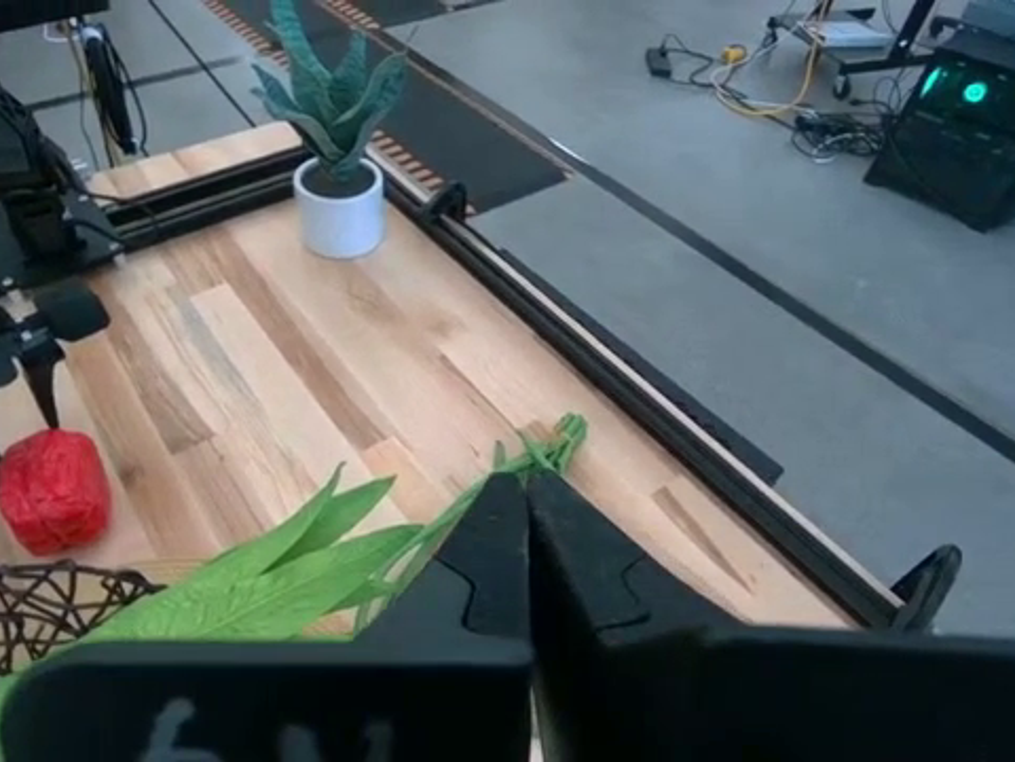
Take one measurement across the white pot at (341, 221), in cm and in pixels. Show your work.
Actual size ≈ 9.3 cm
Opposite edges: (299, 208), (383, 208)
Size in the image = 383 − 299 = 84 px
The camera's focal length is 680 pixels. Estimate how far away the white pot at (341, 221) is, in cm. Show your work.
Depth = focal length × actual size / size in the image = 680 × 9.3 / 84 = 75.3 cm
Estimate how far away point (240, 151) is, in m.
0.90
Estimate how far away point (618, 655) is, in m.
0.06
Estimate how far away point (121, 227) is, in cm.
77.4
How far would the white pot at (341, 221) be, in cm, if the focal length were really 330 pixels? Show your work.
Depth = focal length × actual size / size in the image = 330 × 9.3 / 84 = 36.5 cm
